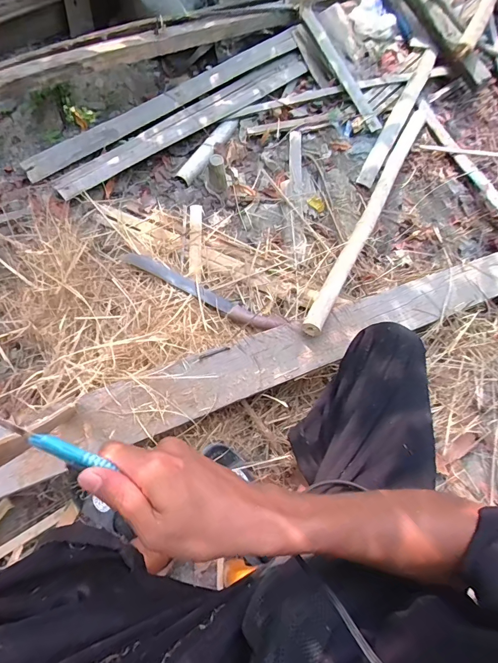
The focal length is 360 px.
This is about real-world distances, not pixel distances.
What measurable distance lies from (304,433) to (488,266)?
1.881 feet

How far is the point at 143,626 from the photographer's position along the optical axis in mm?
367

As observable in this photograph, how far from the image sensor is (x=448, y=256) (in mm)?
922

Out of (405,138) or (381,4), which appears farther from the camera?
(381,4)

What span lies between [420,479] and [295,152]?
912 mm

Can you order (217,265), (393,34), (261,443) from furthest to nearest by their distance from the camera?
(393,34) > (217,265) > (261,443)

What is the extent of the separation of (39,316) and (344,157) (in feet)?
2.99

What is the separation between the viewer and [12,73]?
0.85 meters

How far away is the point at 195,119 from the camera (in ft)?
3.48

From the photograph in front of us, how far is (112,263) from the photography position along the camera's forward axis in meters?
0.87

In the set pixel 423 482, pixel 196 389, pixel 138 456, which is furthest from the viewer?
pixel 196 389

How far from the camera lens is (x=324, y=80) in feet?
3.86

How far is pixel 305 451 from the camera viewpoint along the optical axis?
64.9 cm

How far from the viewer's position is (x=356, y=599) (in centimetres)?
35.1

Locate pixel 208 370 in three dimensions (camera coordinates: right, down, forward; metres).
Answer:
(-0.074, 0.071, 0.660)

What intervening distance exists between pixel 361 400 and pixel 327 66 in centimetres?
116.0

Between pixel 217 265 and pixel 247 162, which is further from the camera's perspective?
pixel 247 162

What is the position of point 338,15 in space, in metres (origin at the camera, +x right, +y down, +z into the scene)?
(0.310, -1.100, 1.269)

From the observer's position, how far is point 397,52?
1.29 metres

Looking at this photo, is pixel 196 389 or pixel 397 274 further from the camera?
pixel 397 274

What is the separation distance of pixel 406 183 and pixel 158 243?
722 mm

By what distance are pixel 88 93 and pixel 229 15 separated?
48.3 centimetres

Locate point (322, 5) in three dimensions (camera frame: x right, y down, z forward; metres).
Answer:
(0.246, -1.090, 1.218)
